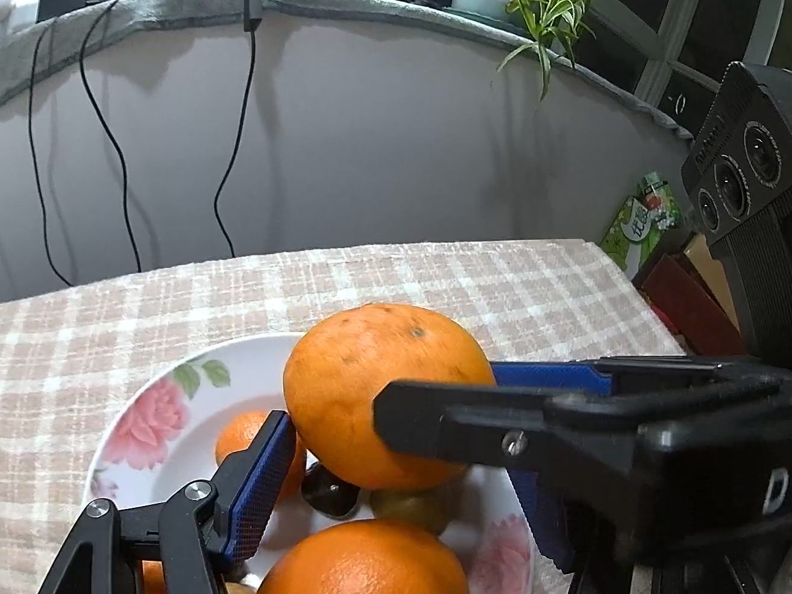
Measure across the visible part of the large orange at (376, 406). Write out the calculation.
Real size ≈ 5.8 cm
Edge pixels: (348, 481), (415, 307)
Size in pixels = √((415 - 348)² + (481 - 307)²) = 186 px
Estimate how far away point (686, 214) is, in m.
0.812
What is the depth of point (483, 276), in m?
0.295
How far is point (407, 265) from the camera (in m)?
0.283
